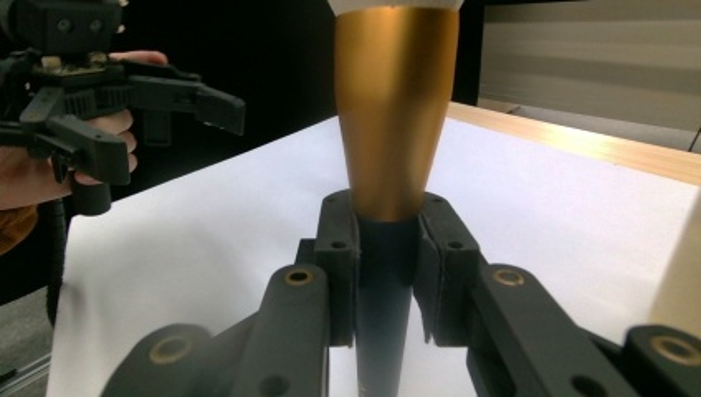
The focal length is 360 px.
The distance between the lens and pixel [86, 42] is 22.6 centimeters.
In camera coordinates, pixel [339, 285] has a depth of 7.3 centimeters.
A string stretched from pixel [47, 351] to pixel [470, 133] would measure 140.5 centimeters.
Of pixel [551, 48] and pixel [47, 351], the more remote from the camera is pixel [551, 48].
From the camera's viewpoint, the farther of pixel [572, 260] and pixel [399, 105] is pixel [572, 260].
From pixel [572, 260] to pixel [399, 105] it is 25.1 centimeters.
